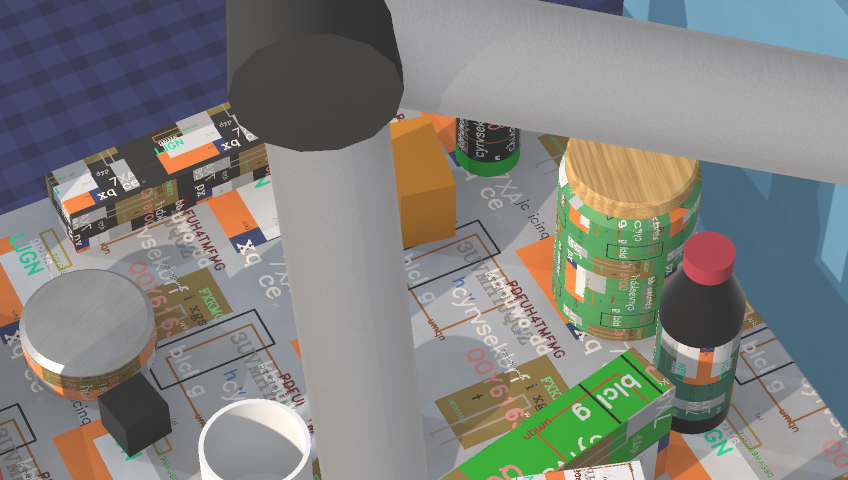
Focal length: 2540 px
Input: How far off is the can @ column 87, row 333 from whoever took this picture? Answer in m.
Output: 1.59 m.
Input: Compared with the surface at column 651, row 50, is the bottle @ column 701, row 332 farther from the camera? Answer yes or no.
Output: Yes.
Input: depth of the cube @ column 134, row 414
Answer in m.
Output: 1.56 m.
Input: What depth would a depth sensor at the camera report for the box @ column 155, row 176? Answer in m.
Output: 1.67 m.
